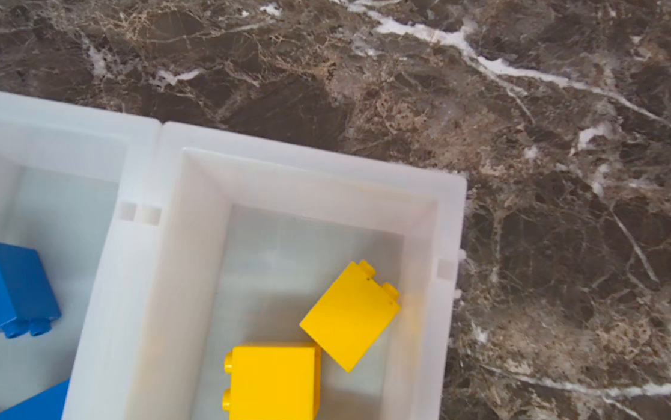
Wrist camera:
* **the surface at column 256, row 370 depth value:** 18.3 cm.
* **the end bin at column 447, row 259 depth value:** 15.1 cm.
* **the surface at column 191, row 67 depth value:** 25.6 cm.
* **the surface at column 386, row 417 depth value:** 19.0 cm.
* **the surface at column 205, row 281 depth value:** 20.3 cm.
